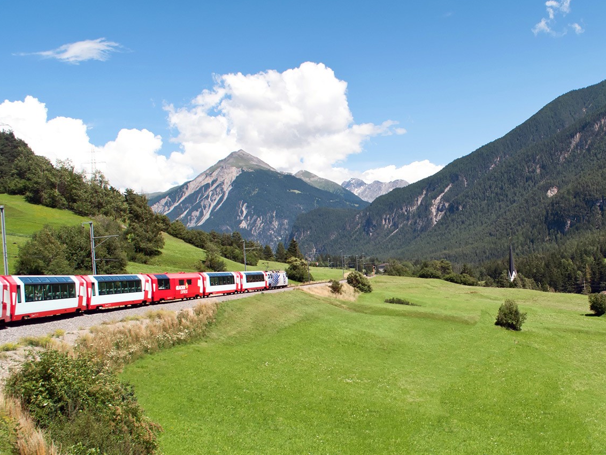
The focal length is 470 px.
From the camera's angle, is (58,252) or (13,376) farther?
(58,252)

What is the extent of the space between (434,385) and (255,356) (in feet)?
40.6

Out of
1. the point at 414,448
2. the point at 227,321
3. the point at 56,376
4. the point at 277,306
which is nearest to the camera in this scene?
the point at 56,376

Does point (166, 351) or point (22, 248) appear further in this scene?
point (22, 248)

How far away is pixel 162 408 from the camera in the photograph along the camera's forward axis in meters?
22.2

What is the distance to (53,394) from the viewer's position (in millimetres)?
16396

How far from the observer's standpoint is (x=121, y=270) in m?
77.6

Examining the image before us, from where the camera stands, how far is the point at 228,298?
5059cm

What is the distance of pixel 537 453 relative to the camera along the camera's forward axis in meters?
22.2

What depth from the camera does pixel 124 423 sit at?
54.8 feet

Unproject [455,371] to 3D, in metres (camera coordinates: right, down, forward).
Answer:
(11.83, 11.17, 35.77)

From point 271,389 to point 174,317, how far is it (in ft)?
34.9

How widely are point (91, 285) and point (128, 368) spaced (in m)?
19.9

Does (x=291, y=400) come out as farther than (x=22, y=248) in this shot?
No

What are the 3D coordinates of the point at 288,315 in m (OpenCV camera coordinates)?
(-1.39, 8.80, 47.40)

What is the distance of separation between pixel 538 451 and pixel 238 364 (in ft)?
57.6

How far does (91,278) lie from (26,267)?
24.1 m

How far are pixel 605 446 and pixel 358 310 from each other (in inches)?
1668

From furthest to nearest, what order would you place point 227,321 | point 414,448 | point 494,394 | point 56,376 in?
1. point 227,321
2. point 494,394
3. point 414,448
4. point 56,376

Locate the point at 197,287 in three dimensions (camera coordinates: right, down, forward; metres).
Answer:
(-13.32, 7.68, 60.81)

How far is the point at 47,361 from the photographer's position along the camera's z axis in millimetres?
16941

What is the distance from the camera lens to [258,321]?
136 feet

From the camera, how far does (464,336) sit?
49.7 m
